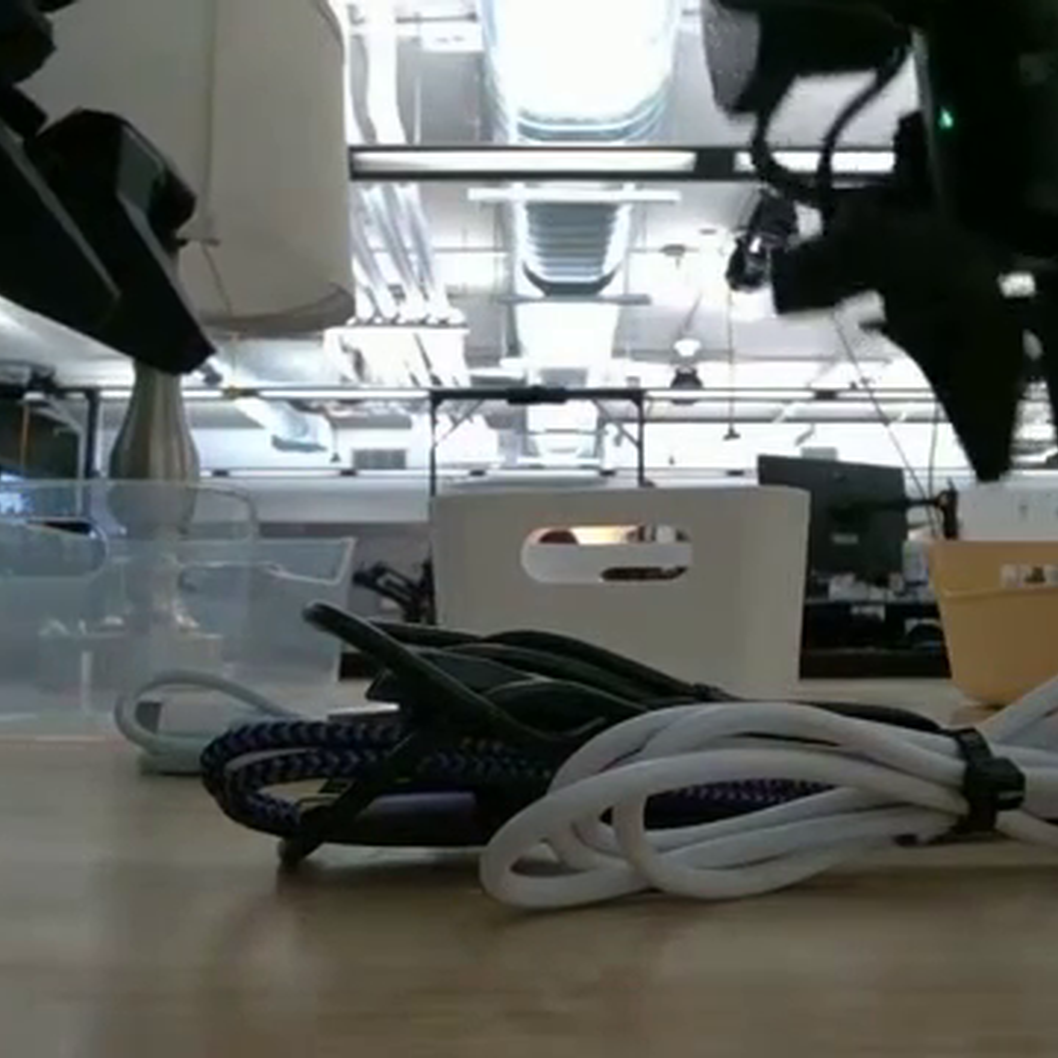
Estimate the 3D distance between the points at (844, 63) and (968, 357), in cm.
11.2
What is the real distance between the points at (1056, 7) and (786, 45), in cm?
9.2
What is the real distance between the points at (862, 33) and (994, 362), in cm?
12.0
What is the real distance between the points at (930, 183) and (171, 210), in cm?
27.0
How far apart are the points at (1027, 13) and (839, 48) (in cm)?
6.3
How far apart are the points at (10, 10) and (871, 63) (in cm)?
27.0
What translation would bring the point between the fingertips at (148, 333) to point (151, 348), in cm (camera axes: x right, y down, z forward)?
-0.9, -0.1, 2.3
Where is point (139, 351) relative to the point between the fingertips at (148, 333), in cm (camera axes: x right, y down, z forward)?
-1.2, 0.0, 2.3
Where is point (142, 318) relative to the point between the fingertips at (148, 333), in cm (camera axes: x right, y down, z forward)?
-1.2, -0.9, 2.4
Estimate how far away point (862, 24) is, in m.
0.323
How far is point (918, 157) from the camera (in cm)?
36.9
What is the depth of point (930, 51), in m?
0.344
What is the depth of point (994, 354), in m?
0.326
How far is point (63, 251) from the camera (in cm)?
19.1
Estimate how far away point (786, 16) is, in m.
0.316
